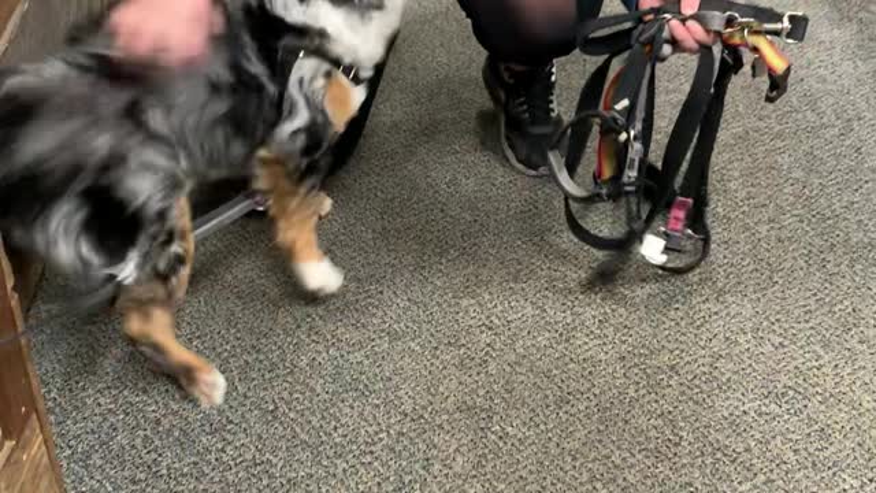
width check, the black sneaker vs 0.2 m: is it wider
No

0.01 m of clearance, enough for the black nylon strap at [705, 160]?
No

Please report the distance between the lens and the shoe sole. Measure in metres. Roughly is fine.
About 2.4 m.

